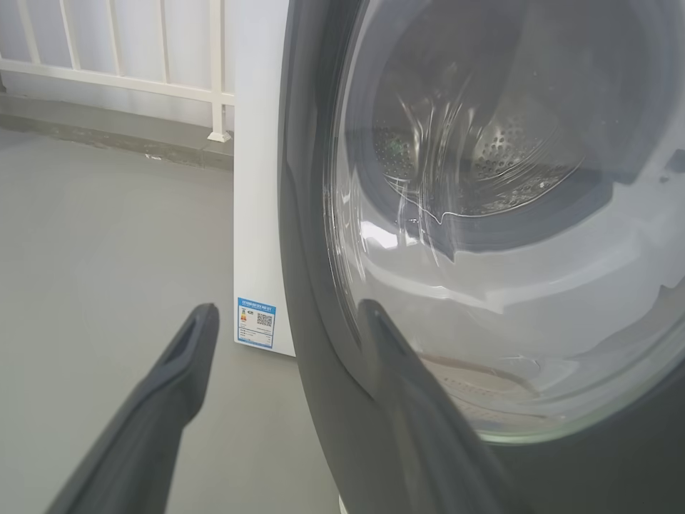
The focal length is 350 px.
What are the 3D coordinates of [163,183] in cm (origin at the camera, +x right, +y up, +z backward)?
(-56.2, 22.8, -103.9)

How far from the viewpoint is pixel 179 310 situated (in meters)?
0.66

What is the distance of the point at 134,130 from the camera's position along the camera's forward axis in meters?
1.12

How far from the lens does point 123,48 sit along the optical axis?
1046 mm

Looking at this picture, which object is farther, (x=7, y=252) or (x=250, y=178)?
(x=7, y=252)

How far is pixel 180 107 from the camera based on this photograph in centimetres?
119.1

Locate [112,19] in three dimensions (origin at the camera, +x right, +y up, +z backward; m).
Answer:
(-0.718, 0.748, -0.987)

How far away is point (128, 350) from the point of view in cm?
57.1

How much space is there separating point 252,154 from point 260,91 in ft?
0.24

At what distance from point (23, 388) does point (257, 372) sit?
14.23 inches

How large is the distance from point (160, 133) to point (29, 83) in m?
0.60

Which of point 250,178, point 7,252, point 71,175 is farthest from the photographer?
point 71,175

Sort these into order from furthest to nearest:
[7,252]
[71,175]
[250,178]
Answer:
[71,175], [7,252], [250,178]

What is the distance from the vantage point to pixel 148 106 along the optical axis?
1.20 meters

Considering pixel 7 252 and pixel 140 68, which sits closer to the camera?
pixel 7 252

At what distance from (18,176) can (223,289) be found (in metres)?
0.79

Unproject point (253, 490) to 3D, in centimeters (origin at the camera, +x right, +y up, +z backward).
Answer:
(-11.8, -30.9, -45.8)

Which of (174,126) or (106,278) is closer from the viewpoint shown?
(106,278)

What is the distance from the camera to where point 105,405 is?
1.610ft

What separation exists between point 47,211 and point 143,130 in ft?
1.48

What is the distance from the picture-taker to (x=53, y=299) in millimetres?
614

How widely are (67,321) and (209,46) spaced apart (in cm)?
90.2

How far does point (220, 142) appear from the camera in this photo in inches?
46.12
